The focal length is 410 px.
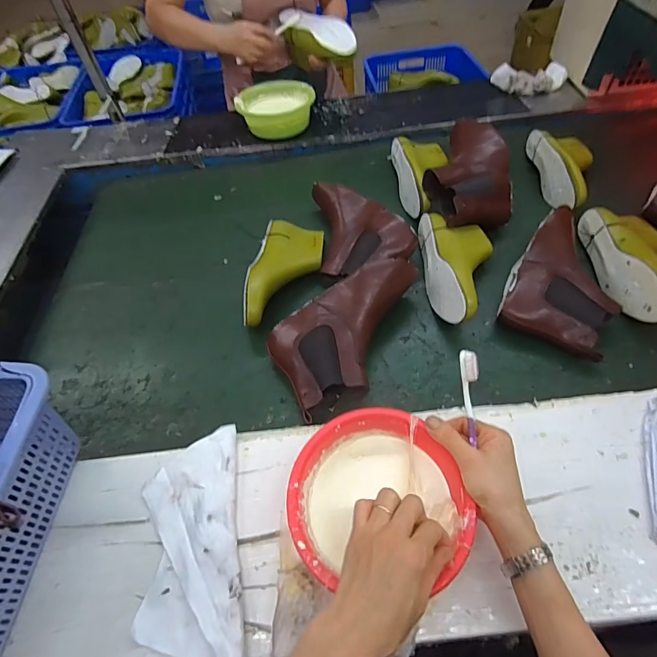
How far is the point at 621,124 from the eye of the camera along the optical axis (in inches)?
43.11

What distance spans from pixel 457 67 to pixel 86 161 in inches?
56.07

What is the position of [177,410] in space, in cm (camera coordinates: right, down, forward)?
(-23.0, 12.5, 63.2)

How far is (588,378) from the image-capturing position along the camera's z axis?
58.8 cm

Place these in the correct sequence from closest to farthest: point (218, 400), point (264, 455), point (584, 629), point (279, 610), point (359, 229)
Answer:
point (584, 629)
point (279, 610)
point (264, 455)
point (218, 400)
point (359, 229)

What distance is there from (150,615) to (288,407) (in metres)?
0.286

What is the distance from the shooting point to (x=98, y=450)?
1.963 feet

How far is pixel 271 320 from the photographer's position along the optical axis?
705mm

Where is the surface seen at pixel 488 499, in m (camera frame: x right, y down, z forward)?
(0.159, 0.169, 0.397)

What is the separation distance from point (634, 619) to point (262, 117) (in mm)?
1129

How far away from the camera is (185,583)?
0.455 meters

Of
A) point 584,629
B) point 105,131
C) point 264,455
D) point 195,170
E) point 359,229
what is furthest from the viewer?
point 105,131

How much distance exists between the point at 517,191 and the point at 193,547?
0.922 metres

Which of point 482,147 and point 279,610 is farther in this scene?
point 482,147

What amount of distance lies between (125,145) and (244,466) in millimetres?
967

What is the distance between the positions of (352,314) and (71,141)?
0.989 m

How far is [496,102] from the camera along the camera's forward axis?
1.081m

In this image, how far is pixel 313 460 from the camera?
0.468 m

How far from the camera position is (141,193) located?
0.999 metres

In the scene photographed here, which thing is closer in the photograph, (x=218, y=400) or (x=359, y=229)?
(x=218, y=400)

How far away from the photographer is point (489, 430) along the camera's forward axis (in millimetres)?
444

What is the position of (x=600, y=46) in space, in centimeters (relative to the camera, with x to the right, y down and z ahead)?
(64.0, -66.2, 93.2)

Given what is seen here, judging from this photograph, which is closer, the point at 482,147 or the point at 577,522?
the point at 577,522
